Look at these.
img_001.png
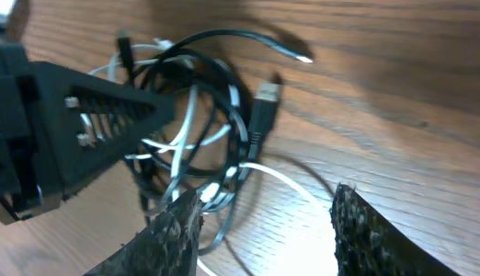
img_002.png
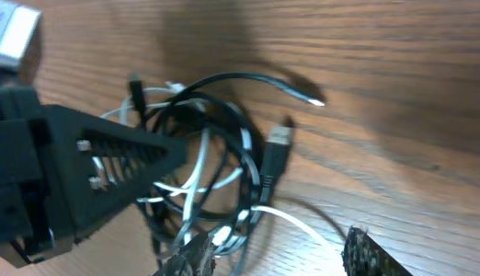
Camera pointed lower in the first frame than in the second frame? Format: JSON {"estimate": "yes"}
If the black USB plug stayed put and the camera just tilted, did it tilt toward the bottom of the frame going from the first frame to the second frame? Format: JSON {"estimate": "no"}
